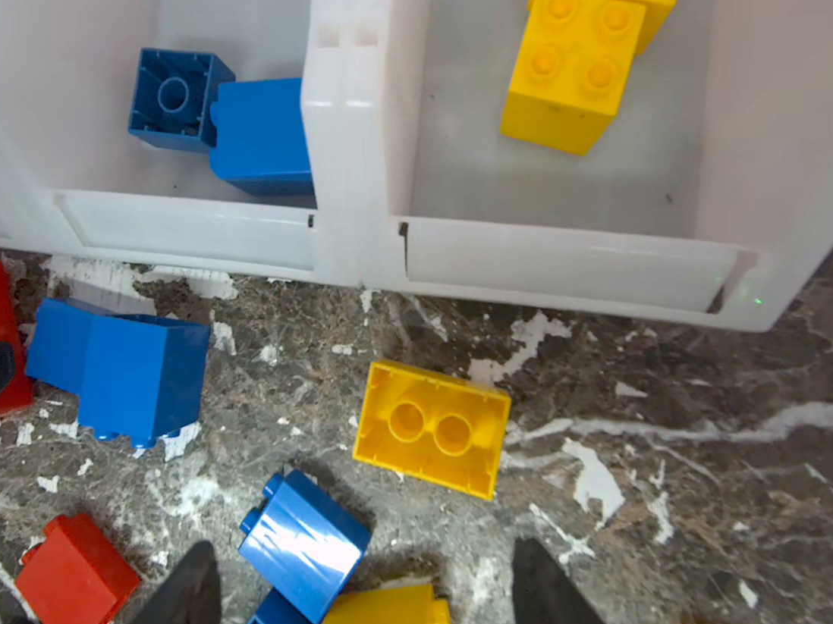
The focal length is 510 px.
Operator: Seen from the camera, is the motion left or right when the hand shifts sideways from where the square yellow plastic brick near [435, 424] is to where the blue brick near [303, 547] is?
Robot: left
Operator: To move the blue brick near [303, 547] onto the spot of the square yellow plastic brick near [435, 424] by the shortest path, which way does it go in the image, right or left?
Robot: right
